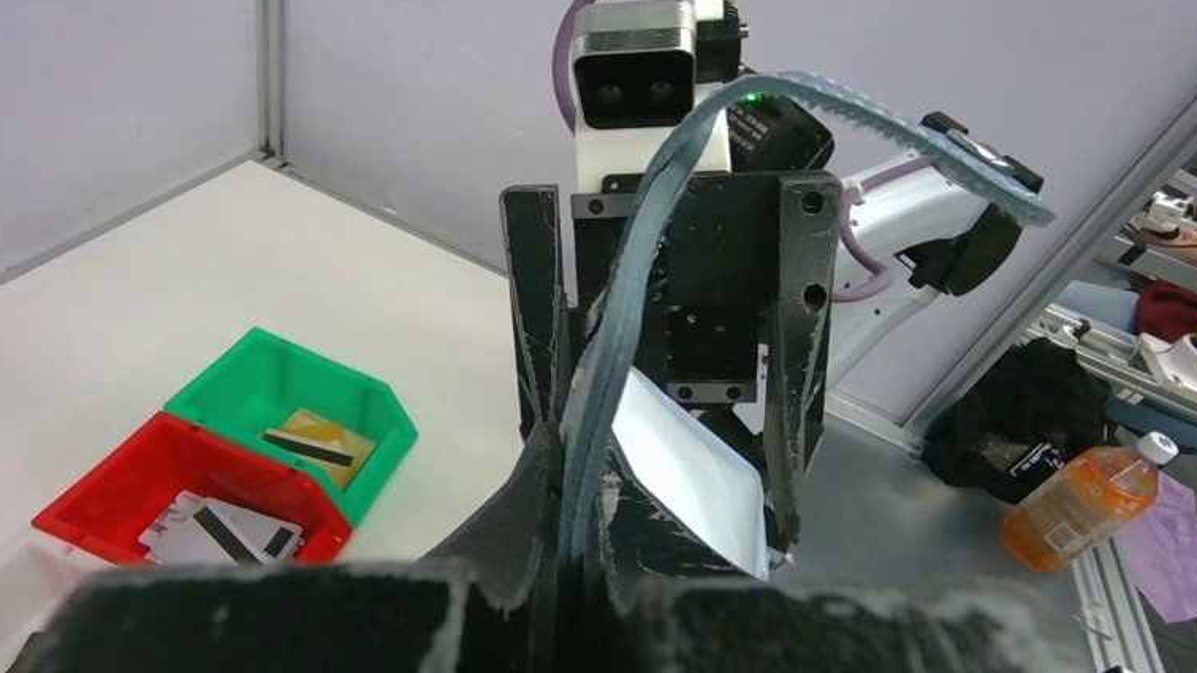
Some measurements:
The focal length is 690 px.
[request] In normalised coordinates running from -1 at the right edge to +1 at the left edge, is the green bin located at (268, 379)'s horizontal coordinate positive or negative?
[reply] positive
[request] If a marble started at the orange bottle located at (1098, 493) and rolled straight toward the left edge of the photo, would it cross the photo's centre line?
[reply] yes
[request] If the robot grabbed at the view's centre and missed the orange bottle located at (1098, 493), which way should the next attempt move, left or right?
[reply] right
